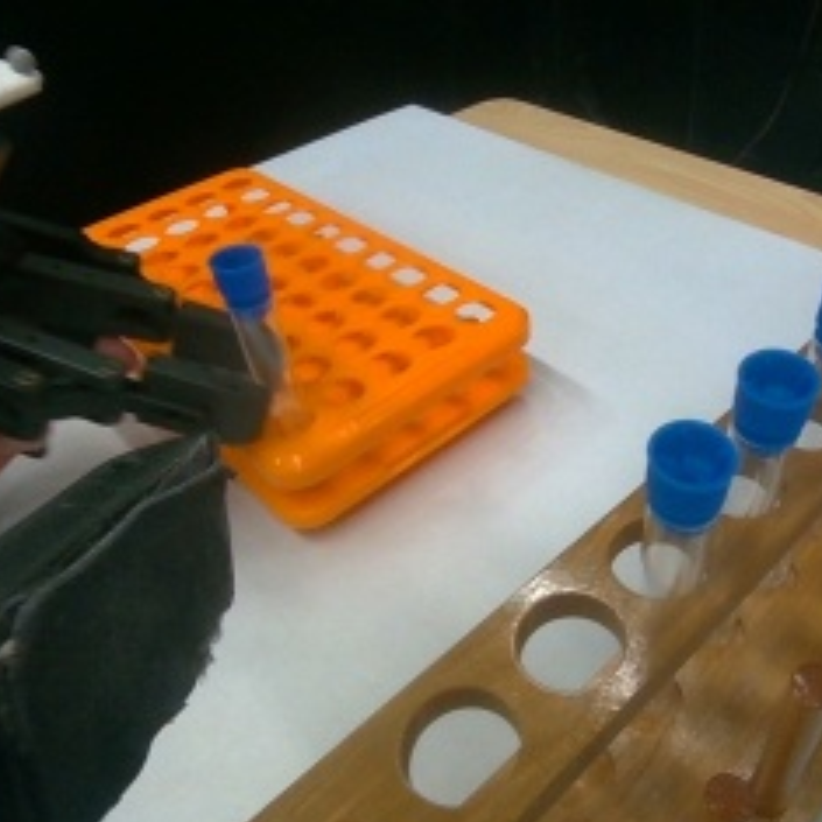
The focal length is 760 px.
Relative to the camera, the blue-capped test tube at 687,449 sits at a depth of 14 centimetres.
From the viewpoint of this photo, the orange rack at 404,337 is 31 centimetres away.
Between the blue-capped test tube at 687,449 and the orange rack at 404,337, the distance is 19 centimetres.
